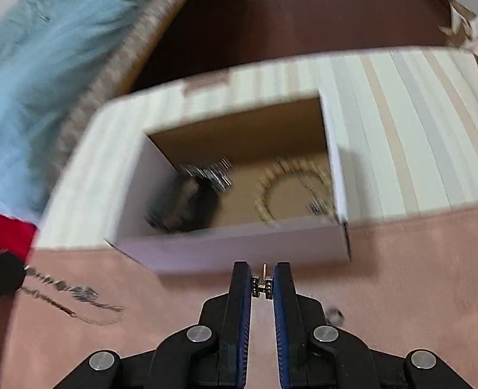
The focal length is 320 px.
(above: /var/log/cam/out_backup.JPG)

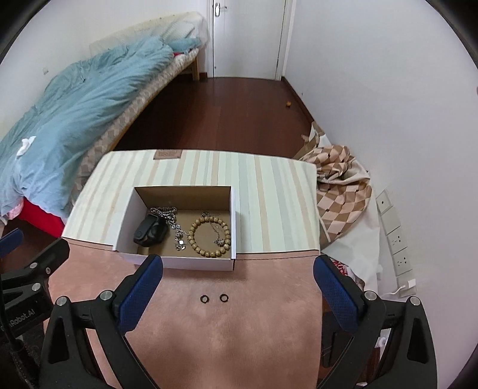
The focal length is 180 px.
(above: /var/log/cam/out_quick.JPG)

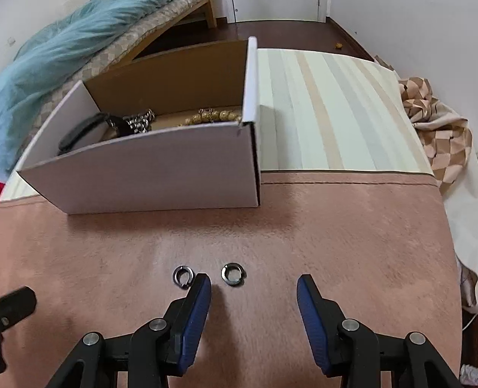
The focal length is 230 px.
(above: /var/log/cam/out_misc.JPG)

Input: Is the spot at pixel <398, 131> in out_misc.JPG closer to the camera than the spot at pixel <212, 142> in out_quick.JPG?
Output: Yep
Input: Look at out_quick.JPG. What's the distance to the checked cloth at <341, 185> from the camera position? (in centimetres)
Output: 69.1 cm
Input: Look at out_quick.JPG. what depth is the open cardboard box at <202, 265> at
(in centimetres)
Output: 25.5 cm
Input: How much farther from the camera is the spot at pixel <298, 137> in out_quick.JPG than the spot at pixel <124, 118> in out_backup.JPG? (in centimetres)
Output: 78.8 cm
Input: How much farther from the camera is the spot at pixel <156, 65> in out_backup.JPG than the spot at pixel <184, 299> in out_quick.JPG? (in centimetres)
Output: 127.0 cm
